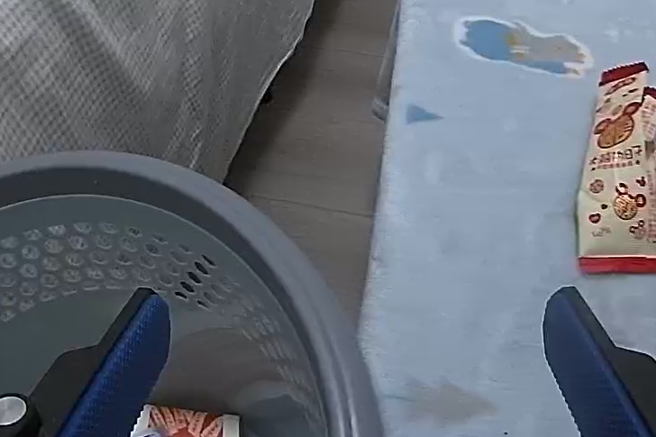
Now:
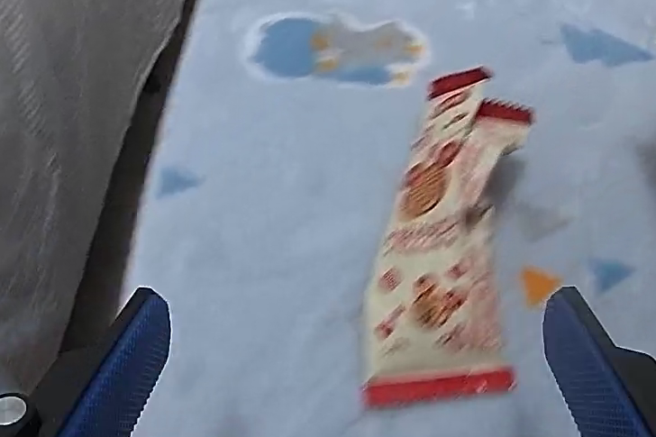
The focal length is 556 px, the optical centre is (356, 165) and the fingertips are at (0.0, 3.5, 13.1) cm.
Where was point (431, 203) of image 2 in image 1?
[623, 137]
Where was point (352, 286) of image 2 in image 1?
[564, 195]
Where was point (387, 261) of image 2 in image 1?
[594, 174]
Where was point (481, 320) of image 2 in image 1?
[654, 221]
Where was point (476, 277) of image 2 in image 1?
[651, 191]
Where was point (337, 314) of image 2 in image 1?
[555, 212]
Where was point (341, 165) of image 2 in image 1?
[543, 121]
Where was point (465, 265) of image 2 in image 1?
[646, 180]
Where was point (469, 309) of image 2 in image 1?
[647, 211]
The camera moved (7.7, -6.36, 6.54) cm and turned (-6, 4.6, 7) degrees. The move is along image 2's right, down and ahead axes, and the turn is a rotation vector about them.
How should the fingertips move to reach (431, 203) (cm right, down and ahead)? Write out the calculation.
Same point in image 1: (623, 137)
Lens distortion: noticeable, but triangulation still works here
Corrected for the turn = (623, 137) rotated by (6, -4.6, -7) degrees = (565, 51)
Shift in y = 51 - 203 = -152 px
Pixels from centre = 51 - 165 = -114 px
Depth = (focal length * move down - pixels from centre * move ahead) / shift = (556 * (-6.36) - (-114) * 6.54) / (-152) = (-3536.16 - (-745.56)) / (-152) = -2790.6 / (-152) = 18.4 cm
Right of the camera = (x - centre x) * depth / focal length = (431 - 356) * 18.4 / 556 = 2.5 cm
Down from the camera = (y - centre y) * depth / focal length = (203 - 165) * 18.4 / 556 = 1.3 cm
From the fingertips = (right, down, depth) - fingertips = (2.5, 1.3, 18.4) - (0.0, 3.5, 13.1) = (2.5, -2.2, 5.3) cm
Between the fingers? no
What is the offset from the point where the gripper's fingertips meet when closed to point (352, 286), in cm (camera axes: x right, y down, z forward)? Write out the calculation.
Same point in image 1: (564, 195)
Lens distortion: small
Corrected for the turn = (564, 195) rotated by (6, -4.6, -7) degrees = (513, 115)
Shift in y = 115 - 286 = -171 px
Pixels from centre = 115 - 165 = -50 px
Depth = (focal length * move down - pixels from centre * move ahead) / shift = (556 * (-6.36) - (-50) * 6.54) / (-171) = (-3536.16 - (-327)) / (-171) = -3209.16 / (-171) = 18.8 cm
Right of the camera = (x - centre x) * depth / focal length = (352 - 356) * 18.8 / 556 = -0.1 cm
Down from the camera = (y - centre y) * depth / focal length = (286 - 165) * 18.8 / 556 = 4.1 cm
From the fingertips = (right, down, depth) - fingertips = (-0.1, 4.1, 18.8) - (0.0, 3.5, 13.1) = (-0.1, 0.6, 5.7) cm
Between the fingers? no
